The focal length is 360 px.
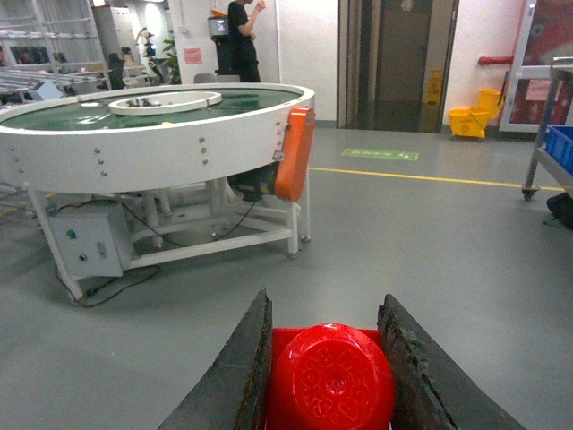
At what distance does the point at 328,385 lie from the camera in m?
0.07

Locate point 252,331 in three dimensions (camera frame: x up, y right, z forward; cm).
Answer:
(-2.3, -0.8, 7.6)

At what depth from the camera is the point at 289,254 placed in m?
2.04

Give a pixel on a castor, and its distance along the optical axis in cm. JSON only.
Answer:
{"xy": [528, 193], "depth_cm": 257.8}

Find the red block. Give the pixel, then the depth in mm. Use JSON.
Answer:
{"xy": [329, 381], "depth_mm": 73}

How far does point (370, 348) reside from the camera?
8.2cm

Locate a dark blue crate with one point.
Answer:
[560,143]

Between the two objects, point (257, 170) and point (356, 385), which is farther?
point (257, 170)

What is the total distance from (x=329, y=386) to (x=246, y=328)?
0.02 meters

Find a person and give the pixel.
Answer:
(243, 37)

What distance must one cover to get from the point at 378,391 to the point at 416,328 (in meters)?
0.02

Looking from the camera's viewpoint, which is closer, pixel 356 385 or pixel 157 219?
pixel 356 385

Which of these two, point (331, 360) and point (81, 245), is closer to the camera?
point (331, 360)

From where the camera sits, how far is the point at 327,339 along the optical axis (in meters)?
0.08

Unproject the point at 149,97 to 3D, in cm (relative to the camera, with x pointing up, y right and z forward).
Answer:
(80.3, -89.8, 226.5)

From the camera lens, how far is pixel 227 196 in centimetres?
228.7

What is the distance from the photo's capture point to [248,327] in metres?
0.08

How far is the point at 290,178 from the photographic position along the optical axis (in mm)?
1636

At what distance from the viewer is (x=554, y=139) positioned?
2189mm

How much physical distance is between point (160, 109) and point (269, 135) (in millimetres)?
637

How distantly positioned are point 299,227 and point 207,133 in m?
0.97
